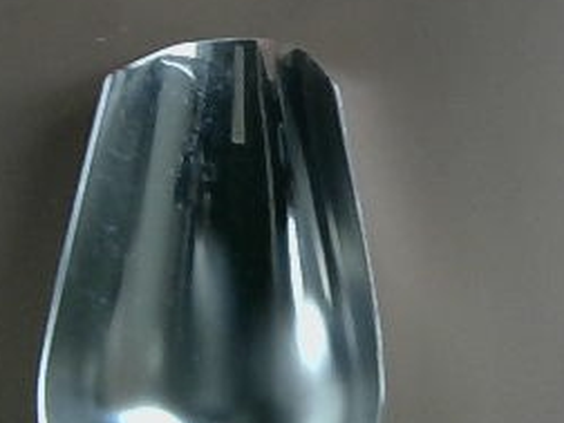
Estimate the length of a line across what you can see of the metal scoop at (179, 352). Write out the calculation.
Real size ≈ 9.5 cm
Edge pixels: (43, 352), (379, 352)
Size in the image = 379 - 43 = 336 px
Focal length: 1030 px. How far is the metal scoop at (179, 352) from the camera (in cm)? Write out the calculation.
Depth = focal length * real size / size in the image = 1030 * 9.5 / 336 = 29.1 cm
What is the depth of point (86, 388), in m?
0.29
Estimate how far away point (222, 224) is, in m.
0.31
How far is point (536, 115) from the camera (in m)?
0.31
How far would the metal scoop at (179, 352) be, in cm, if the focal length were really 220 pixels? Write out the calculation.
Depth = focal length * real size / size in the image = 220 * 9.5 / 336 = 6.2 cm
